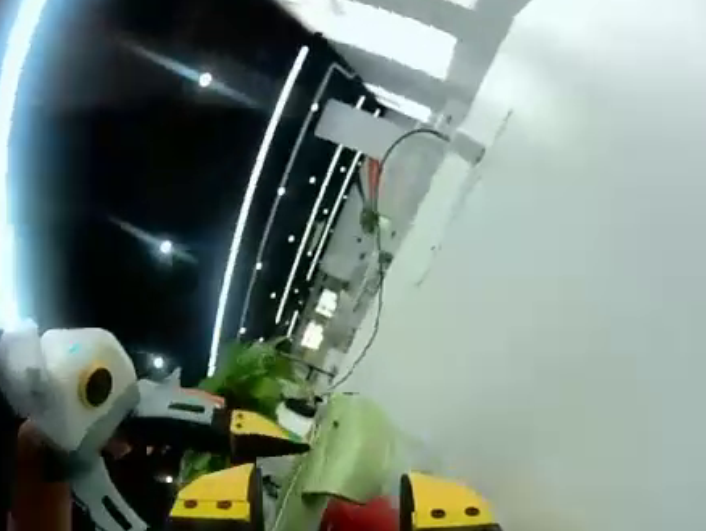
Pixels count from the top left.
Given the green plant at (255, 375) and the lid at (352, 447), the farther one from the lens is the green plant.
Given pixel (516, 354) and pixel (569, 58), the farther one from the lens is pixel (569, 58).
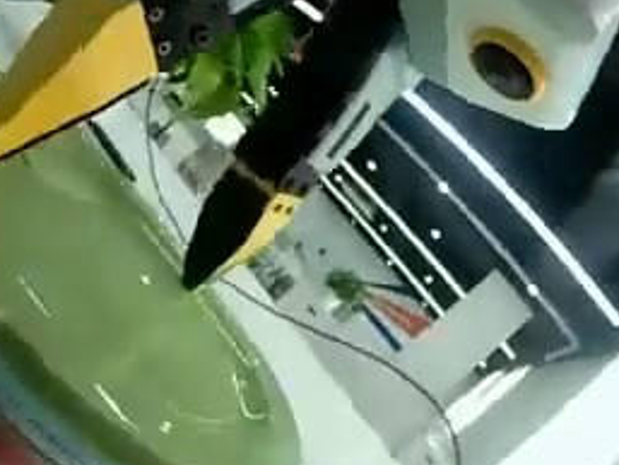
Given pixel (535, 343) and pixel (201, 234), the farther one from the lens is pixel (535, 343).
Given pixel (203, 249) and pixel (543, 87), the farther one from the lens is pixel (203, 249).
